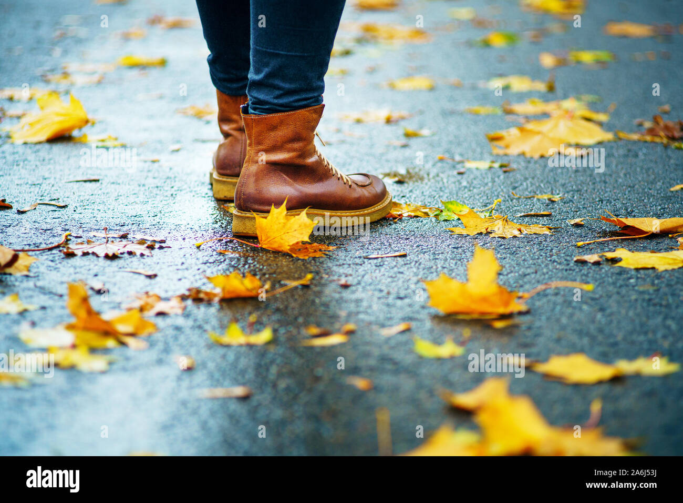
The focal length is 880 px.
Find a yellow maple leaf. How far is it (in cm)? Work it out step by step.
Location: (518, 429)
Edge pixels: (428, 439), (627, 450)
Size in pixels = √((627 - 428)² + (450 - 439)²) = 199 px
Real size ≈ 21.9 cm
Depth = focal length × real size / size in pixels = 880 × 21.9 / 199 = 96.8 cm
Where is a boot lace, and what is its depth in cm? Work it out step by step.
Location: (331, 166)
Edge pixels: (316, 131), (349, 186)
Size in pixels = √((349 - 316)² + (186 - 131)²) = 64 px
Real size ≈ 10.6 cm
Depth = focal length × real size / size in pixels = 880 × 10.6 / 64 = 145.8 cm
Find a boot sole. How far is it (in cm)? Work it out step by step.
Location: (250, 218)
Edge pixels: (232, 223), (391, 207)
Size in pixels = √((391 - 232)² + (223 - 207)²) = 160 px
Real size ≈ 25.7 cm
Depth = focal length × real size / size in pixels = 880 × 25.7 / 160 = 141.3 cm
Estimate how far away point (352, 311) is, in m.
1.20
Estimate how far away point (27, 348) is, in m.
1.11
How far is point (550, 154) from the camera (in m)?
1.84
